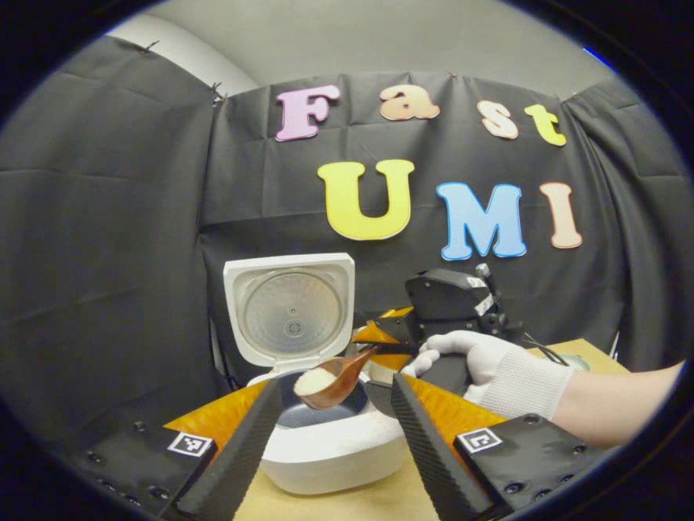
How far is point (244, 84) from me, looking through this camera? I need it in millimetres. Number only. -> 1670
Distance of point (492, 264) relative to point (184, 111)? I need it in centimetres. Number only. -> 143.8
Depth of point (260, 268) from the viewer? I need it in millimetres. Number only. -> 403
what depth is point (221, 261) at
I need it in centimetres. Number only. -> 89.7
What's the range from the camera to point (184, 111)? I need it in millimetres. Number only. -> 730
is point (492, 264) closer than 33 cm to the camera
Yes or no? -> no
